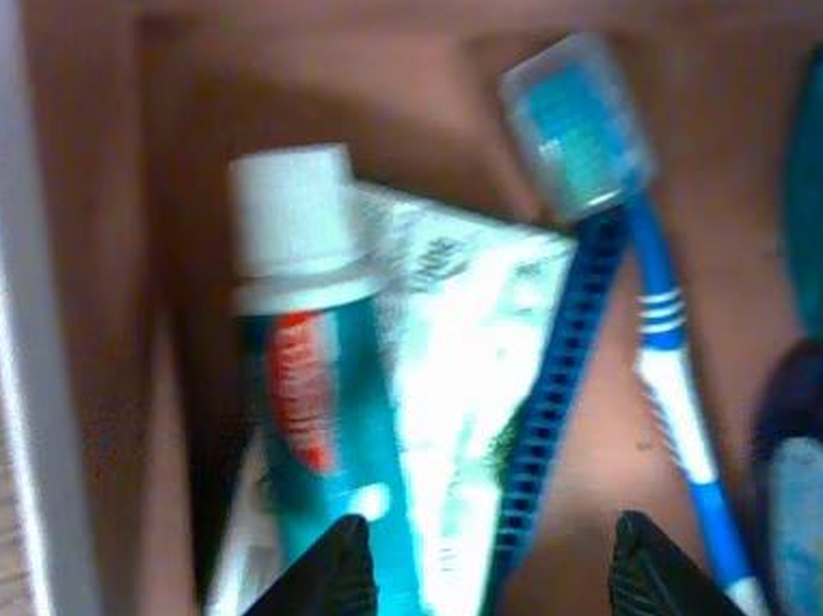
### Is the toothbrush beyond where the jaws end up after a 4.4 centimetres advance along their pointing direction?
Yep

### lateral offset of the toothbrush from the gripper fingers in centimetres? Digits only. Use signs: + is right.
1.8

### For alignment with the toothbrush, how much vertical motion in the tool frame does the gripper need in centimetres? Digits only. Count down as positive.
-3.9

